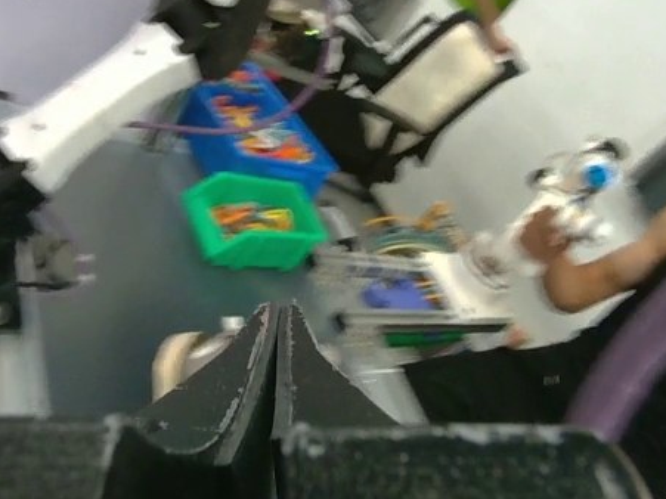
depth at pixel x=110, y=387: 58.6 centimeters.
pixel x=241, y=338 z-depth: 11.5 centimeters.
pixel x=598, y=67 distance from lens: 209.5 centimeters.
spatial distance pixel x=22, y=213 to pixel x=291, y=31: 112.9 centimeters.
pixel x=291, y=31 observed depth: 150.7 centimeters.
